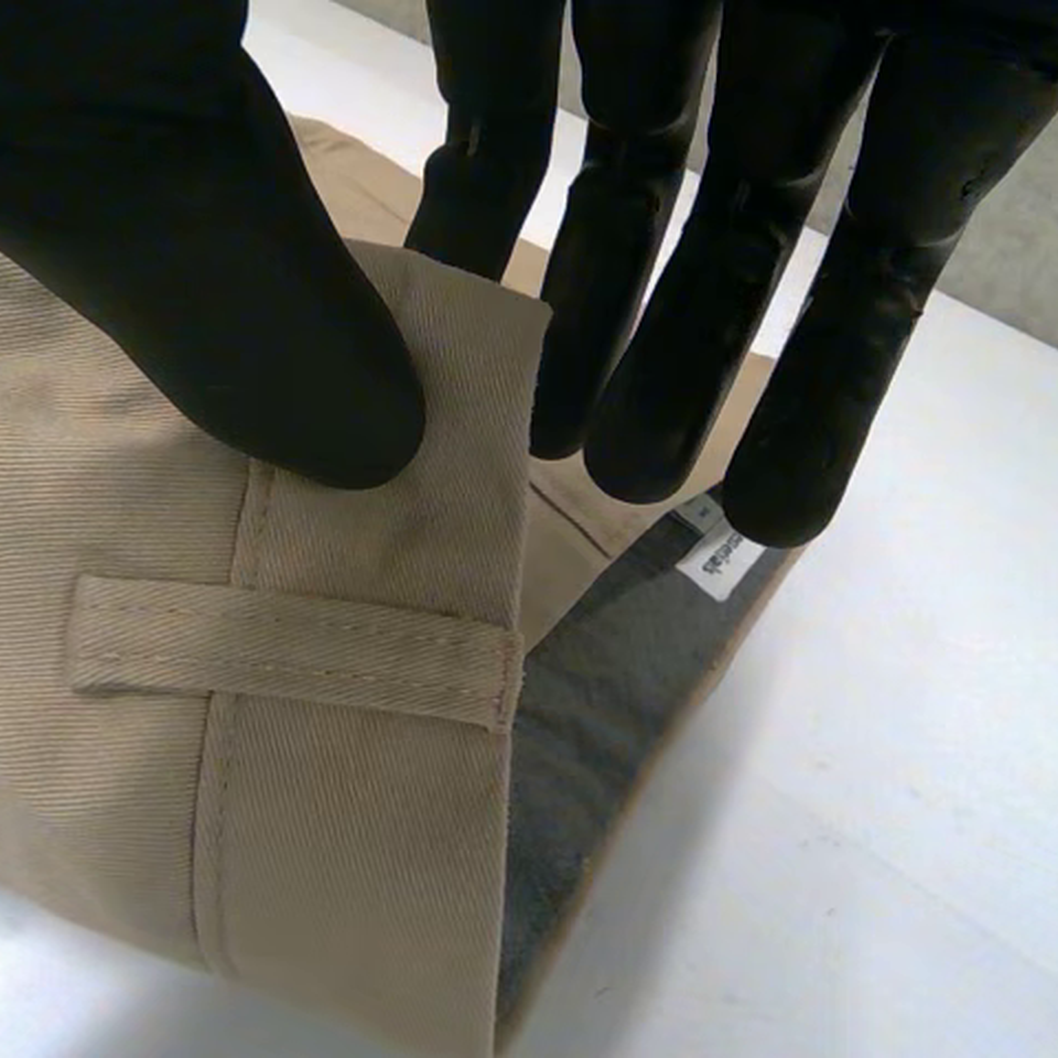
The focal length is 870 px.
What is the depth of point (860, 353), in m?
0.11
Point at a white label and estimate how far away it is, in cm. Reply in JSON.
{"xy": [730, 560], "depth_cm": 26.8}
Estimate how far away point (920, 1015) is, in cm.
17.1
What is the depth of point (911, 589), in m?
0.29
